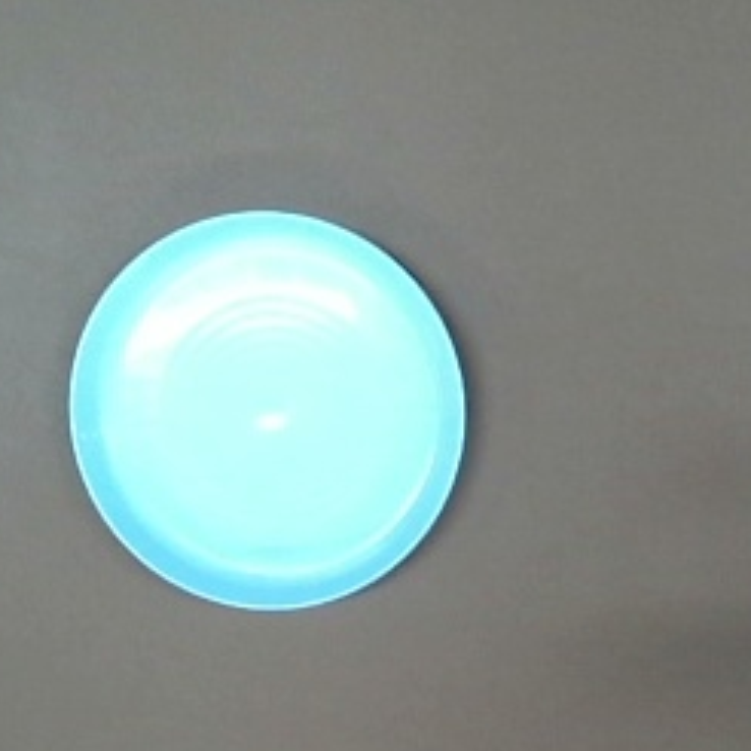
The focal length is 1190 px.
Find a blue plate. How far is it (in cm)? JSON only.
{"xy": [264, 380], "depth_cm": 56.5}
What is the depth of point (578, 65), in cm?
54.7
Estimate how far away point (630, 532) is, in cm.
57.9
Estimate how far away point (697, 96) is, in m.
0.549
